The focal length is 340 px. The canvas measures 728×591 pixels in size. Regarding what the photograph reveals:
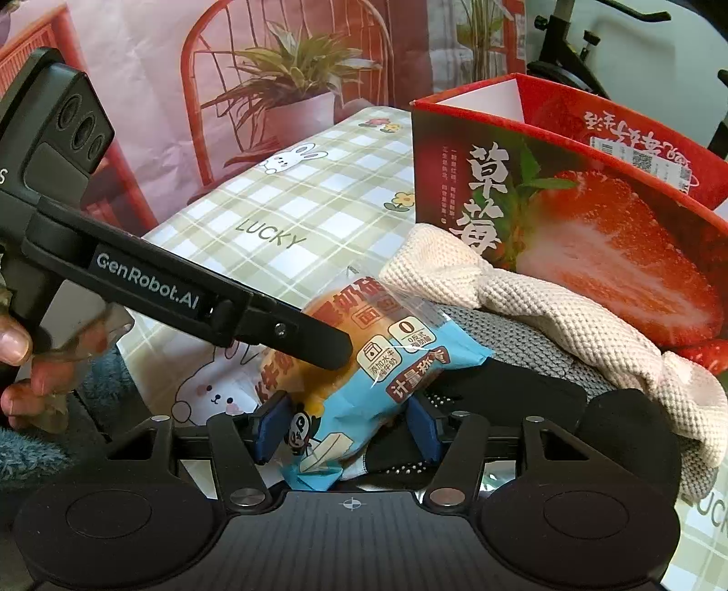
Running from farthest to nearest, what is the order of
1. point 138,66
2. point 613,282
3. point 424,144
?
1. point 138,66
2. point 424,144
3. point 613,282

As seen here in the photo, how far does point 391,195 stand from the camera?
1.159 feet

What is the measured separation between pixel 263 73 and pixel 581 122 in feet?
1.584

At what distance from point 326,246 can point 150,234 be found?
0.266 m

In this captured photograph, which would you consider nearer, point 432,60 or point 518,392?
point 518,392

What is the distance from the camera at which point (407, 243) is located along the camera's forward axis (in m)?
0.227

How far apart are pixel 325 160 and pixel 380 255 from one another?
22.7 centimetres

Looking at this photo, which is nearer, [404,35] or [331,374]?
[331,374]

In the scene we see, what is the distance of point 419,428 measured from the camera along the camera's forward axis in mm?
117

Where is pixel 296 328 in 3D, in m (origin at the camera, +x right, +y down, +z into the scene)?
(-0.019, 0.004, 0.124)

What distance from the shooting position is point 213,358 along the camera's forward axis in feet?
0.798

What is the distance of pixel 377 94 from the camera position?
1.936 ft

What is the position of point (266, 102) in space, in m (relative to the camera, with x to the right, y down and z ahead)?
(-0.141, -0.372, 0.488)

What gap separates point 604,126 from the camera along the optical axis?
24.5cm

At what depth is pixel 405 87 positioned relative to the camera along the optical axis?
0.607 meters

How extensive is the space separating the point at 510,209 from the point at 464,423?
162 mm

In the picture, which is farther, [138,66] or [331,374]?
[138,66]

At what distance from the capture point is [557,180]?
157mm

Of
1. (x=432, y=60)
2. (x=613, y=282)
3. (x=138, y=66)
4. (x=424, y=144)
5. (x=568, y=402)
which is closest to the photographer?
(x=568, y=402)

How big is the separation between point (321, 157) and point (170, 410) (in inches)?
15.06

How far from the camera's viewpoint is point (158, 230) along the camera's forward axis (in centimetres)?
39.5

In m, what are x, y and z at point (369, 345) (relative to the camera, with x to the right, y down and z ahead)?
(0.009, 0.012, 0.147)

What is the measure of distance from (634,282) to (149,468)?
0.242m
